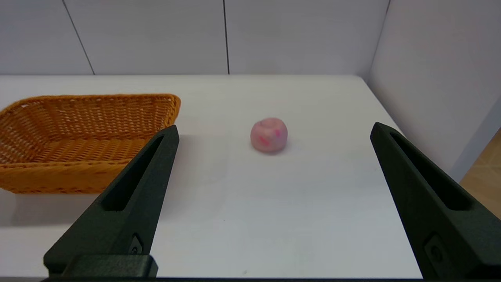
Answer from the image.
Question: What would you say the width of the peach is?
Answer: 0.062 metres

